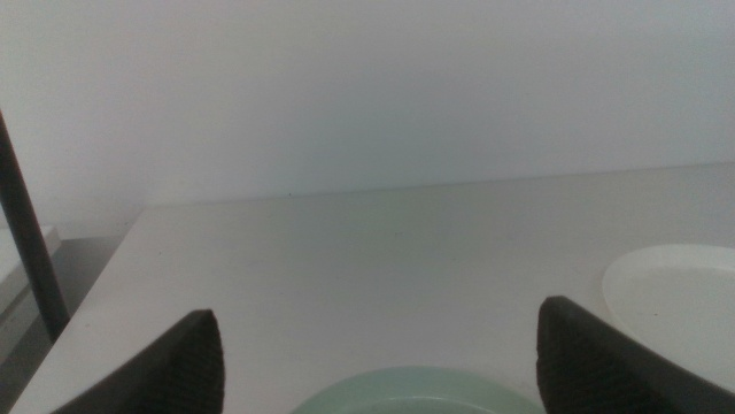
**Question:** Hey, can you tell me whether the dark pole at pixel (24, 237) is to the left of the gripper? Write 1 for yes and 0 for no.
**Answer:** 1

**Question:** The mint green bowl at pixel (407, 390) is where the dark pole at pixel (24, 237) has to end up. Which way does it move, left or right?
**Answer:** right

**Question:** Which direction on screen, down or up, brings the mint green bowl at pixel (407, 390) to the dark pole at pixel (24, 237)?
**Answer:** up

